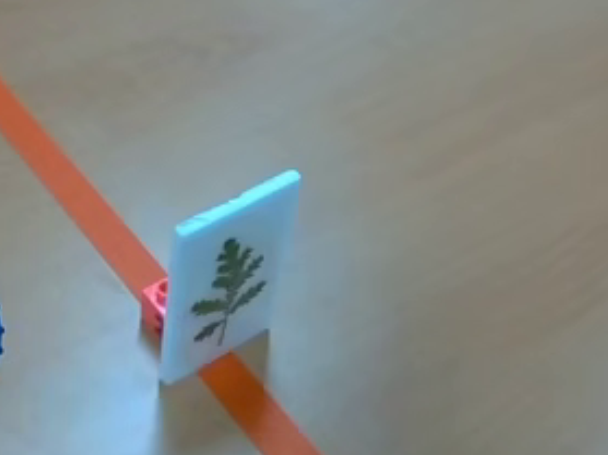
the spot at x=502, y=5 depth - 60.6 centimeters
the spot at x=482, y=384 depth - 38.2 centimeters
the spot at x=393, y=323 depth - 39.7 centimeters
